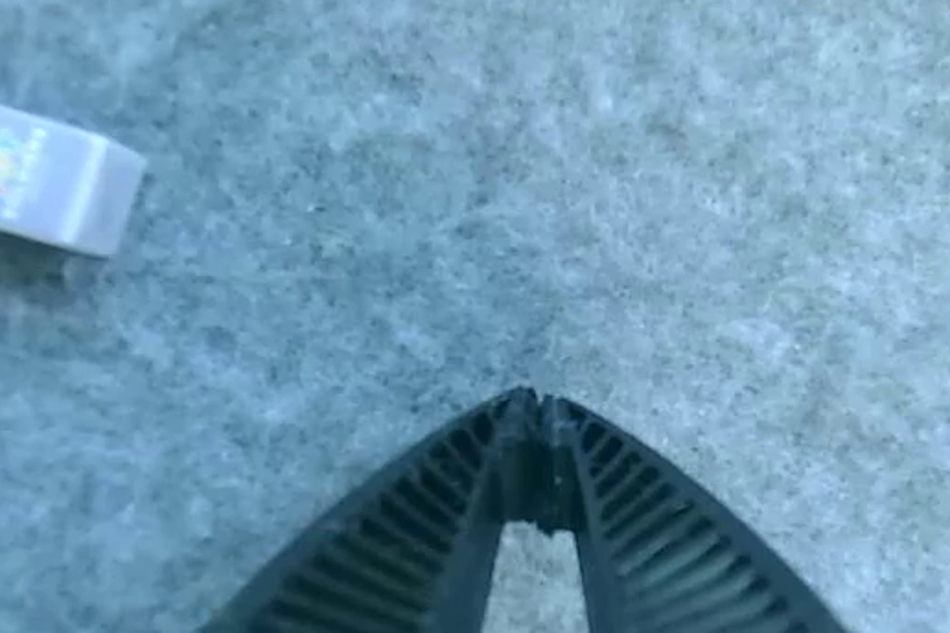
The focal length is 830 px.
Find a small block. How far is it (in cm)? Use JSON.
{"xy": [56, 177], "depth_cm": 11.0}
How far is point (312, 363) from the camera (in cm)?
12.8
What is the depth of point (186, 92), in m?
0.129
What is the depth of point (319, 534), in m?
0.092
